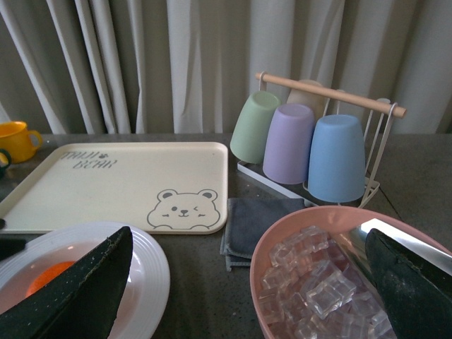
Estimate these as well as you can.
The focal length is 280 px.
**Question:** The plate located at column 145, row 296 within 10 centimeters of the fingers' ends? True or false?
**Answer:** false

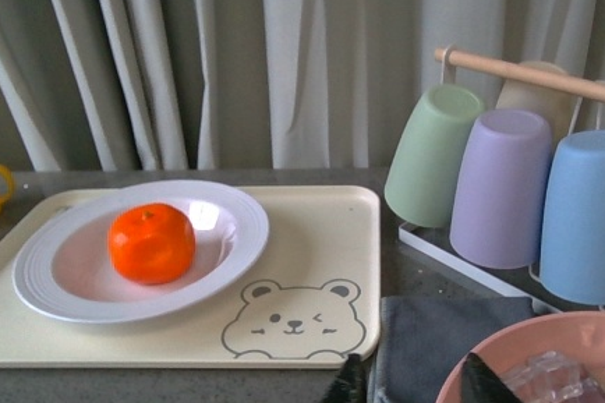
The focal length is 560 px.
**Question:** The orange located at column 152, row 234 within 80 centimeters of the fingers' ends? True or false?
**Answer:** true

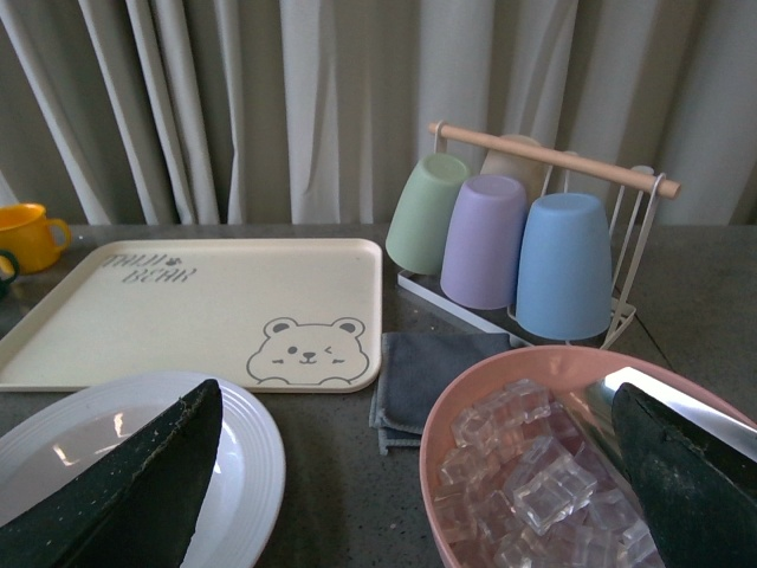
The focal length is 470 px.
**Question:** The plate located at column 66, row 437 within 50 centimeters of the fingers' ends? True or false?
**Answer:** true

